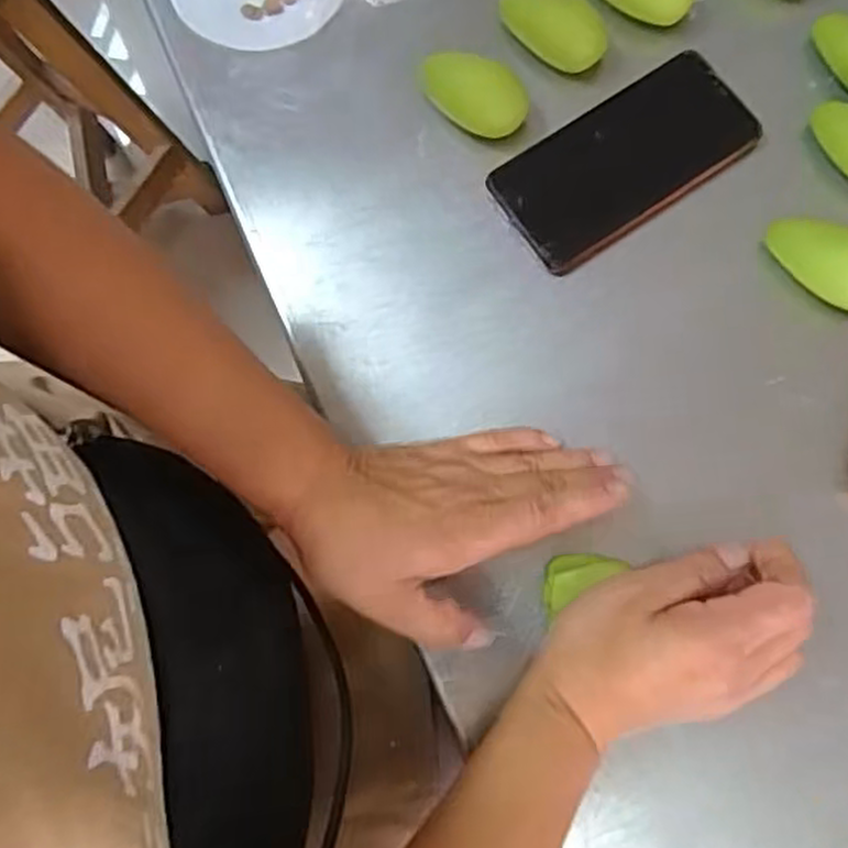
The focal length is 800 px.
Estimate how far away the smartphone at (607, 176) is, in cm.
48.4
